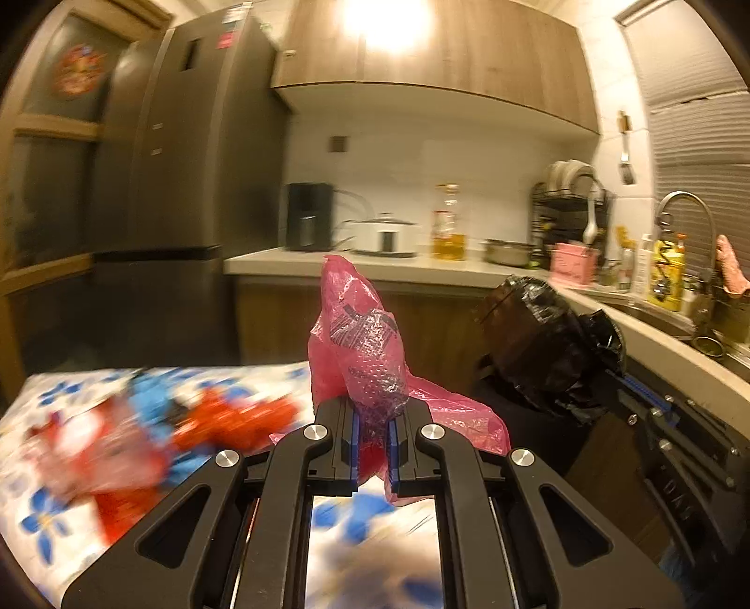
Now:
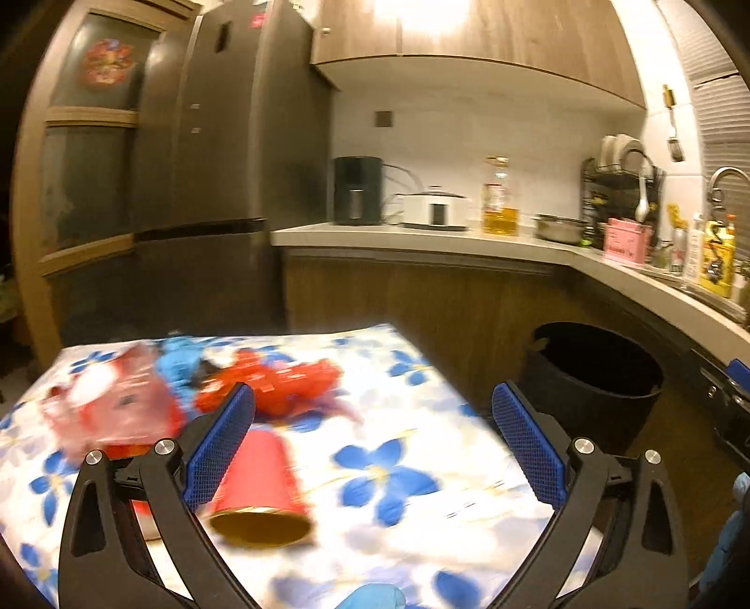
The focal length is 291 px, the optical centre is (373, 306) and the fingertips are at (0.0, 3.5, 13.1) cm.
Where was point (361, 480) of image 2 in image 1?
[327, 505]
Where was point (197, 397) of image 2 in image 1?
[174, 438]
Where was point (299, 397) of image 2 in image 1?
[263, 432]
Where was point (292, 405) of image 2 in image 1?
[256, 440]
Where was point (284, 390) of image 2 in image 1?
[249, 427]
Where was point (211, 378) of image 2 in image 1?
[183, 418]
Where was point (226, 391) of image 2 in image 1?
[198, 431]
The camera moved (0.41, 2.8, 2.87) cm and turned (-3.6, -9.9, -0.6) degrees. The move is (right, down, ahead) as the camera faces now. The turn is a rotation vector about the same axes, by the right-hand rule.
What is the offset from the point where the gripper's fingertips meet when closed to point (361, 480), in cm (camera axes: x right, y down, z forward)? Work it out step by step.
Match in image 1: (327, 505)
Lens distortion: too large to triangulate
Estimated depth ≈ 22.4 cm
Right of the camera ≈ -1.1 cm
Down from the camera ≈ 15.5 cm
From the fingertips = (right, down, depth) - fingertips = (-1.1, 15.5, 22.4) - (0.0, 3.5, 13.1) = (-1.1, 12.0, 9.3) cm
Between the fingers? no
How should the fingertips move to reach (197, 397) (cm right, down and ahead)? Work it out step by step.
Match in image 1: (174, 438)
Lens distortion: too large to triangulate
Estimated depth ≈ 22.2 cm
Right of the camera ≈ -16.2 cm
Down from the camera ≈ 8.4 cm
From the fingertips = (right, down, depth) - fingertips = (-16.2, 8.4, 22.2) - (0.0, 3.5, 13.1) = (-16.2, 4.9, 9.1) cm
Between the fingers? no
